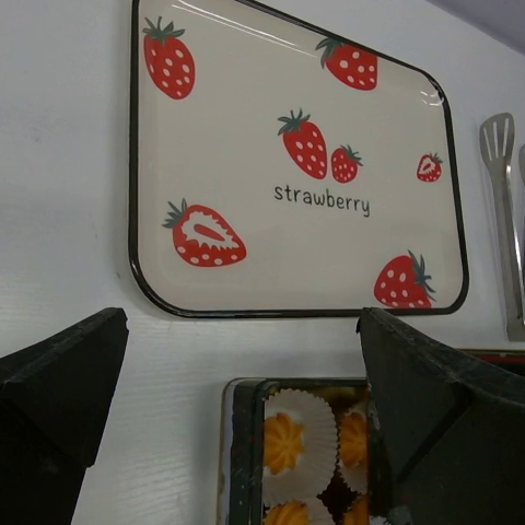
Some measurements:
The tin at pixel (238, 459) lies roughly 16.6 cm from the fingertips.
